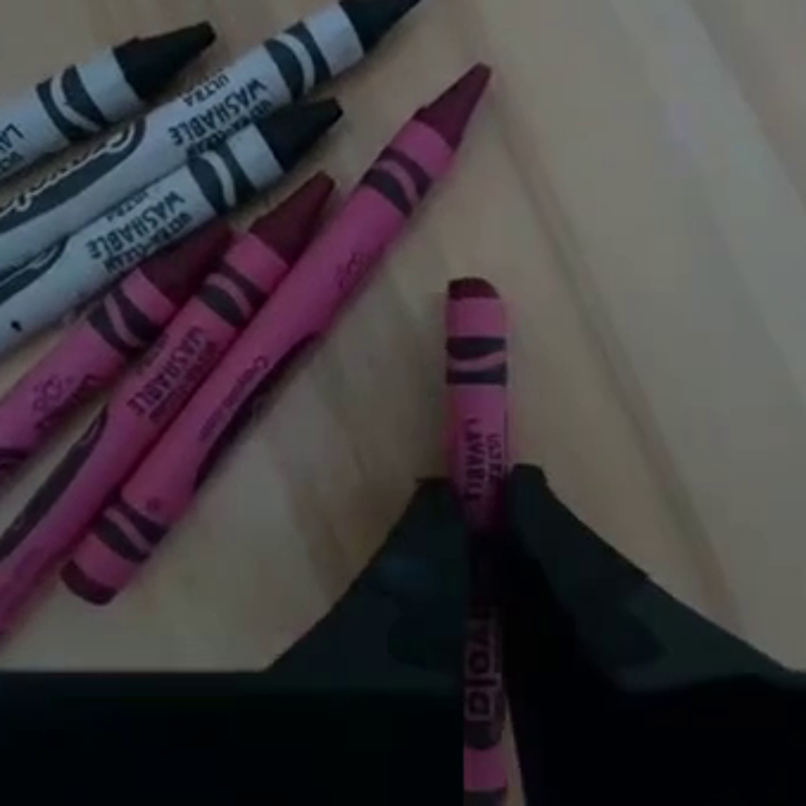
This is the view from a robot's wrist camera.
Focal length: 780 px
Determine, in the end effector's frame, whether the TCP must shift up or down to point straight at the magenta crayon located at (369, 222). up
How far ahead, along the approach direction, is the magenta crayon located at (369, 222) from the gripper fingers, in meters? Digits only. 0.008
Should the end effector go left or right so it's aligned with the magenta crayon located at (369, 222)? left
